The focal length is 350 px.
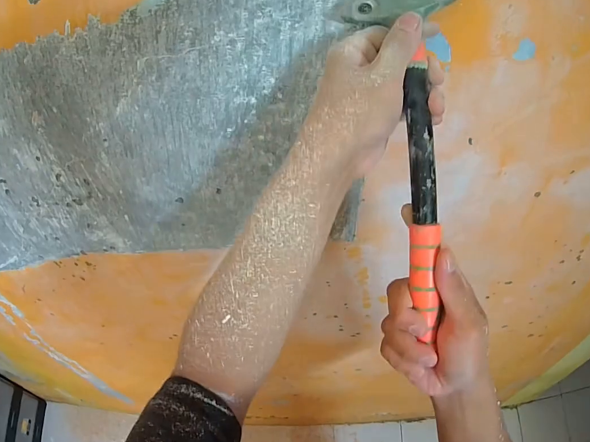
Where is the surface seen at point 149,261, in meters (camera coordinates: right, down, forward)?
(-0.229, 0.057, 0.514)

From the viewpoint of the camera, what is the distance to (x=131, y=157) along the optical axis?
36.7 cm

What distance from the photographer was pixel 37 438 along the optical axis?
1.30 m

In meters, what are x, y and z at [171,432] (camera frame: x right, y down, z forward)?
(-0.102, 0.162, 0.227)

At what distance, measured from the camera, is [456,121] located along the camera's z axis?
0.33 metres

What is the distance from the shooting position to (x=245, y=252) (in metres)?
0.26

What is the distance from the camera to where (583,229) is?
0.43 m

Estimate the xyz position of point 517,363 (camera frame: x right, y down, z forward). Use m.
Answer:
(0.681, 0.413, 0.845)

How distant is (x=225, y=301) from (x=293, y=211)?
91 millimetres

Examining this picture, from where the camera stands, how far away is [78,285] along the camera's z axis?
570mm

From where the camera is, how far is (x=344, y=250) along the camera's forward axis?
49.0 centimetres

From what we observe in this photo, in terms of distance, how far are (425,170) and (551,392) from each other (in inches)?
70.94

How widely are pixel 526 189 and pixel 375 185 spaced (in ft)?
0.68

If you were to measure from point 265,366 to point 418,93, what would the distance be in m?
0.26

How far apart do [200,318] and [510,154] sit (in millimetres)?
375

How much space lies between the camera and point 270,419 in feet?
4.37

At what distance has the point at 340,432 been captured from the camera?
134.2 cm
